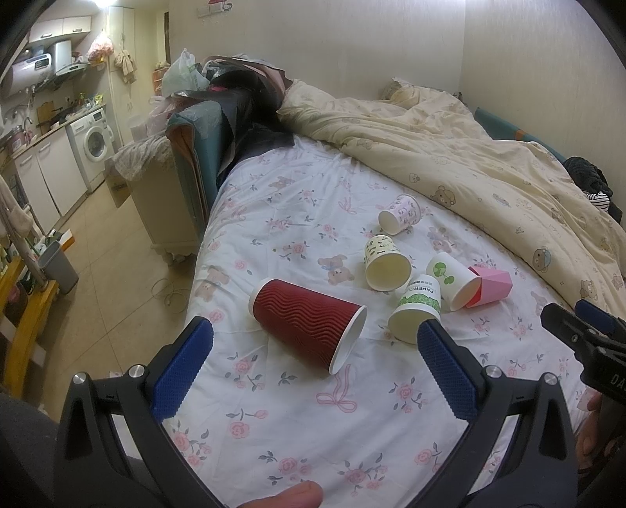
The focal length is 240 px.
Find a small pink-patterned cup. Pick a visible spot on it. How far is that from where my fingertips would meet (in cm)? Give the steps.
Where the fingertips would meet: at (314, 313), depth ≈ 13.1 cm
Small pink-patterned cup: at (401, 215), depth ≈ 43.4 cm
Forward = object depth − fingertip depth = 43.4 − 13.1 = 30.3 cm
Right of the fingertips ≈ 16.5 cm
Down from the fingertips ≈ -10.2 cm
Total distance = √(forward² + right² + down²) = √(30.3² + 16.5² + (-10.2)²) = 36.0 cm
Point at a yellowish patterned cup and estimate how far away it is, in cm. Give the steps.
Pixel: (385, 262)
Opposite edges: (365, 279), (400, 251)
Size in pixels = √((400 − 365)² + (279 − 251)²) = 45 px
Actual size ≈ 6.5 cm
Distance = focal length × actual size / size in pixels = 240 × 6.5 / 45 = 34.7 cm
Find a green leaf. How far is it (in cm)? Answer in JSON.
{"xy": [450, 279], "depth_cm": 32.2}
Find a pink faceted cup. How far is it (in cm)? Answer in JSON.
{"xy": [491, 283], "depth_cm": 30.6}
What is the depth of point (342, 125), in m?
0.740
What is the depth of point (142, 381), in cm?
5.8
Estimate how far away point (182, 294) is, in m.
0.880
